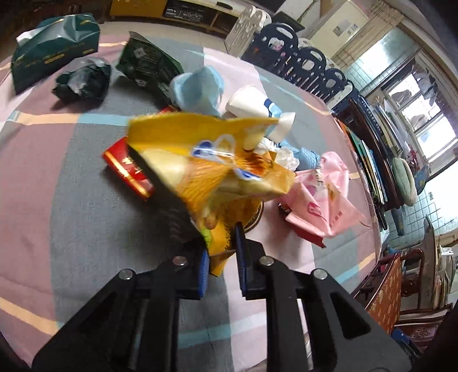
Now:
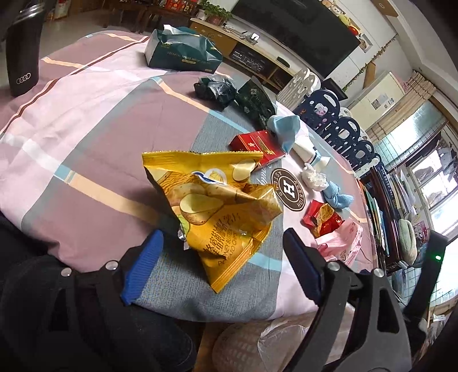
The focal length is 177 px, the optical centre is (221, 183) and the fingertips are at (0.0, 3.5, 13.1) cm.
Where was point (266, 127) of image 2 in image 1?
[170, 99]
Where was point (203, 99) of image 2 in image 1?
[73, 102]
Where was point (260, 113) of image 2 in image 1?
[159, 81]
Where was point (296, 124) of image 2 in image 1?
[208, 84]
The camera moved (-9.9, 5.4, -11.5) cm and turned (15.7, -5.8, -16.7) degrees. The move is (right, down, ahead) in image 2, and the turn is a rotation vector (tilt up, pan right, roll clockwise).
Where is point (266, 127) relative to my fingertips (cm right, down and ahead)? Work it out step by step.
Match in image 1: (170, 99)
Lens distortion: too large to triangulate
Estimated depth ≈ 31.1 cm
Right of the camera ≈ 8.4 cm
Down from the camera ≈ -10.6 cm
From the fingertips = (right, down, depth) − fingertips = (8.4, -10.6, 31.1) − (0.0, 3.5, 13.1) = (8.4, -14.1, 18.0) cm
Between the fingers? no
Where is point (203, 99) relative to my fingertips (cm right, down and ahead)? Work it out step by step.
Match in image 1: (73, 102)
Lens distortion: too large to triangulate
Estimated depth ≈ 29.1 cm
Right of the camera ≈ -3.2 cm
Down from the camera ≈ -15.2 cm
From the fingertips = (right, down, depth) − fingertips = (-3.2, -15.2, 29.1) − (0.0, 3.5, 13.1) = (-3.2, -18.7, 16.0) cm
Between the fingers? no
